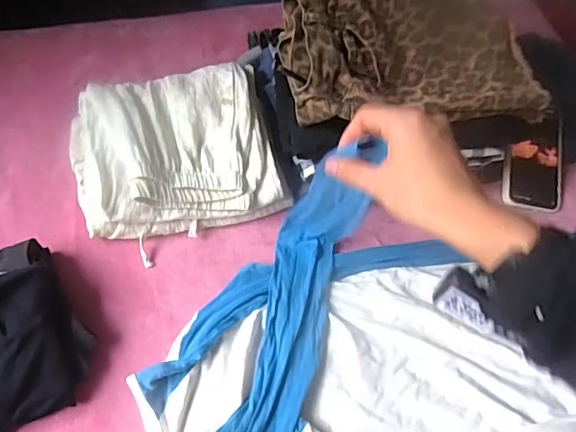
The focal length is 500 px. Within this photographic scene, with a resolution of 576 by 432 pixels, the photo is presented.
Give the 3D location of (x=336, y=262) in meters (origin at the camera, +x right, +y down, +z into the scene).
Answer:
(0.059, 0.060, 0.661)

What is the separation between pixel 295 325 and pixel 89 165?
0.358 metres

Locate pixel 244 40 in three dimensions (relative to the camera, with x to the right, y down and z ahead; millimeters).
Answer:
(-82, -309, 893)

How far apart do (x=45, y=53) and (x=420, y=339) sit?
2.460ft

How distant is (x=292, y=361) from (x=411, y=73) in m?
0.383

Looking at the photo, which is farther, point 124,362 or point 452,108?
point 452,108

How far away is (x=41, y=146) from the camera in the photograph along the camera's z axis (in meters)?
0.715

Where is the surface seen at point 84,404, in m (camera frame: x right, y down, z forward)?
(-0.231, 0.215, 0.532)

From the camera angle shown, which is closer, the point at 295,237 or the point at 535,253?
the point at 535,253

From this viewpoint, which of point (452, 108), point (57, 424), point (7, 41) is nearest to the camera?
point (57, 424)

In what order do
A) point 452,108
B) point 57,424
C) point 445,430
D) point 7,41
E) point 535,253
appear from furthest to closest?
point 7,41
point 452,108
point 445,430
point 57,424
point 535,253

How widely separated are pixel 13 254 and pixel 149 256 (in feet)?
0.555

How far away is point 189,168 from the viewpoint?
65.6cm

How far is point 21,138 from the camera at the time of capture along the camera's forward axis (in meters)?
0.717

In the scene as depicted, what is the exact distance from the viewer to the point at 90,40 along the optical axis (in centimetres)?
85.7

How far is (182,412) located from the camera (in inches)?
21.32

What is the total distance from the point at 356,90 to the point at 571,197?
401mm

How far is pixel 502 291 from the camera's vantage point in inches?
13.41

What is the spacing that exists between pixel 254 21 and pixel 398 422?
690 millimetres

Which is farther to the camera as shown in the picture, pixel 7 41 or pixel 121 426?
pixel 7 41

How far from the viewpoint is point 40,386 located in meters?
0.497

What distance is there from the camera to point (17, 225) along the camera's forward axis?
0.632 m

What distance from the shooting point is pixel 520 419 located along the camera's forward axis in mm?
596
